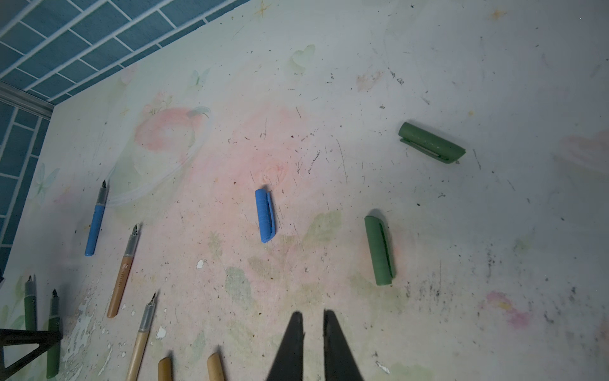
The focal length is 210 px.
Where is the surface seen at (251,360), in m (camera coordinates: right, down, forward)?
(-0.061, 0.156, 0.222)

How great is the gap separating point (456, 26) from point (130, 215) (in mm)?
501

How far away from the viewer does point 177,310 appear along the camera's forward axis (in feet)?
0.889

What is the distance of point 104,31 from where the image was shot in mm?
415

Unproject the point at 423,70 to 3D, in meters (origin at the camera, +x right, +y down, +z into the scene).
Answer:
(0.119, -0.127, 0.226)

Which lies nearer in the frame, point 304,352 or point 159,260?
point 304,352

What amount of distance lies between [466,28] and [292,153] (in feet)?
0.712

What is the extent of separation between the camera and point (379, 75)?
0.796ft

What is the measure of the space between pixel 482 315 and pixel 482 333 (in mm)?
12

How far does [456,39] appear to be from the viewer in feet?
0.723

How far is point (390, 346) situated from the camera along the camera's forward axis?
182 mm

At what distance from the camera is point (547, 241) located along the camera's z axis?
6.34 inches

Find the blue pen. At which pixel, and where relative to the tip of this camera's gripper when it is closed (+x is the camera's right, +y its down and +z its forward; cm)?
(95,224), offset (-36.6, -1.1, 27.2)

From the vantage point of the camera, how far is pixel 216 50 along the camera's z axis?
0.366 meters

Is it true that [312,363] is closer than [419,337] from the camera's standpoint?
No

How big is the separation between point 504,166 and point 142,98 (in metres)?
0.567

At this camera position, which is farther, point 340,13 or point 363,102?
point 340,13

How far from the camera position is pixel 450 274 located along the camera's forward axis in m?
0.178
